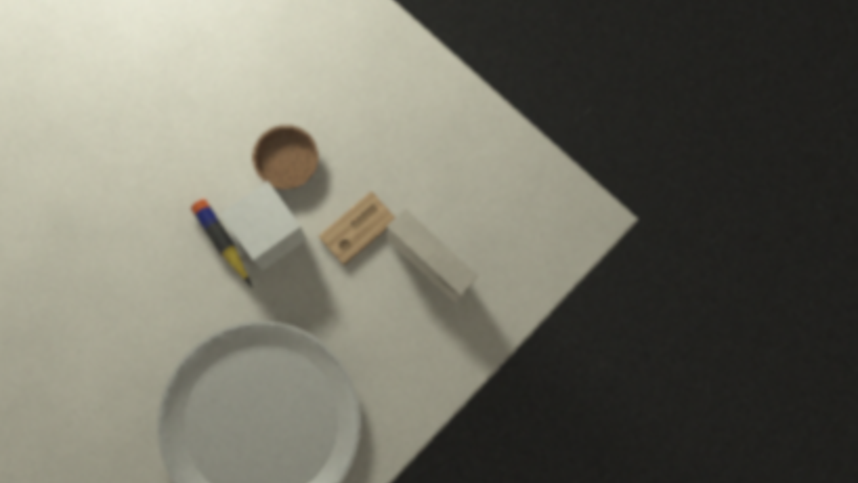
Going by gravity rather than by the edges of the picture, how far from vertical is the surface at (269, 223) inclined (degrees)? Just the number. 90
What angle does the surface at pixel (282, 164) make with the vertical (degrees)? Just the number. 90
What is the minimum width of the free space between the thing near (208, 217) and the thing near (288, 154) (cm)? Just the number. 5.4
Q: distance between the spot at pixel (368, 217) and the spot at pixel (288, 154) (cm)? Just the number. 10.1
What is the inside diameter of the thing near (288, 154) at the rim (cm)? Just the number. 5.8
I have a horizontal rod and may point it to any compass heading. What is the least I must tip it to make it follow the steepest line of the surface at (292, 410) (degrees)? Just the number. 0
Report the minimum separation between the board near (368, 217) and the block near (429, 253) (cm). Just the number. 0.6
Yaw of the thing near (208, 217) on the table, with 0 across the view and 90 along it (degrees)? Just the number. 56
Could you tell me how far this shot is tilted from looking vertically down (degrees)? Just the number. 13
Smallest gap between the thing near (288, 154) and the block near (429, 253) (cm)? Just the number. 9.3
